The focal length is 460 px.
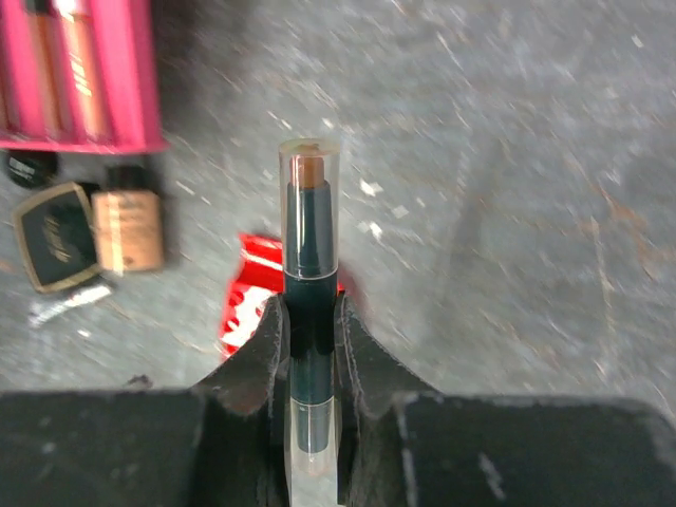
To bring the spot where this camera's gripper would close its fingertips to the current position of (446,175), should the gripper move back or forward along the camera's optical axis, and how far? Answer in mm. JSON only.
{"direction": "forward", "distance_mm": 112}

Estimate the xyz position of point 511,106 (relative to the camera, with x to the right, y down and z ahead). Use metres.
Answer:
(0.094, -0.080, 0.252)

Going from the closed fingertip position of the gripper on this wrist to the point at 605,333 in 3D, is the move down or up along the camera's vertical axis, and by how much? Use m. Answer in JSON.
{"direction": "down", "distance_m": 0.025}

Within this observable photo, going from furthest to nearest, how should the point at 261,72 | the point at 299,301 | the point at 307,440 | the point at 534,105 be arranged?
the point at 261,72, the point at 534,105, the point at 307,440, the point at 299,301

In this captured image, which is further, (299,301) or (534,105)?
(534,105)

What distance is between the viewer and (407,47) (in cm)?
26.2

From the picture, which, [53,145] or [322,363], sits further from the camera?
[53,145]

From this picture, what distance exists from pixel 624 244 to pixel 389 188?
0.418 ft

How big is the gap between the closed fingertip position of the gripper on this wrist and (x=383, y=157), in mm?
143

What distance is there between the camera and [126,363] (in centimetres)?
31.3

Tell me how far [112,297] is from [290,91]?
0.612 feet

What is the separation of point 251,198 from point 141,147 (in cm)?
7.7

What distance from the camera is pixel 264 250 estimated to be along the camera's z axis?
0.272 metres

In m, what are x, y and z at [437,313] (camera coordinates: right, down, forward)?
(0.057, 0.035, 0.266)

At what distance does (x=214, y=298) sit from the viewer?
29.6 cm

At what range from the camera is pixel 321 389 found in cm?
14.7

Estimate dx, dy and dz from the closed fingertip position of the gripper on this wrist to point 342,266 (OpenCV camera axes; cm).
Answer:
(1.0, -0.9, 12.7)

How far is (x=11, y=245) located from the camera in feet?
1.082

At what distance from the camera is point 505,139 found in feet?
0.831

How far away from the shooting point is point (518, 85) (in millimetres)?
250

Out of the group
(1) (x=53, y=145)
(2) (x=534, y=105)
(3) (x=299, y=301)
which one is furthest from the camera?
(2) (x=534, y=105)

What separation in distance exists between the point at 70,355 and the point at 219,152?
0.610 feet

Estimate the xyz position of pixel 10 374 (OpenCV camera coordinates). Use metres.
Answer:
(-0.251, 0.093, 0.336)

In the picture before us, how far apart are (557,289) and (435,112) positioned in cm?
11.9

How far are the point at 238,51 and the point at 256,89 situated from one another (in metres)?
0.027

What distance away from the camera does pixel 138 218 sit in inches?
10.74

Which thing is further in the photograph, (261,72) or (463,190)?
(261,72)
